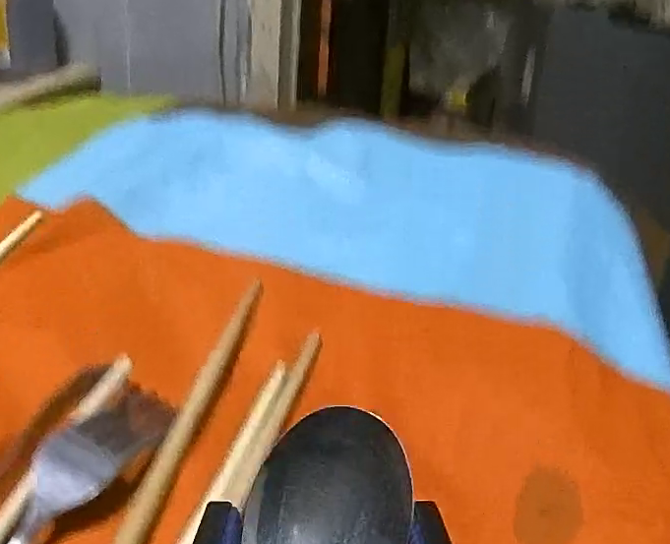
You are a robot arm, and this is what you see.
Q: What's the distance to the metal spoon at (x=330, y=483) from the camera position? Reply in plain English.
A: The depth is 0.109 m.
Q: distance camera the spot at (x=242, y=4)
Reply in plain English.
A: Estimated at 0.672 m.
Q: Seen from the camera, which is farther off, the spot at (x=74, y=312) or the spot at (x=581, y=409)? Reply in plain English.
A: The spot at (x=74, y=312), I'd say.
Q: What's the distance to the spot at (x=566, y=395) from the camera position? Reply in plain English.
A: Looks like 0.208 m.
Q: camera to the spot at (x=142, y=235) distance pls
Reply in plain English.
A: I'd estimate 0.292 m.
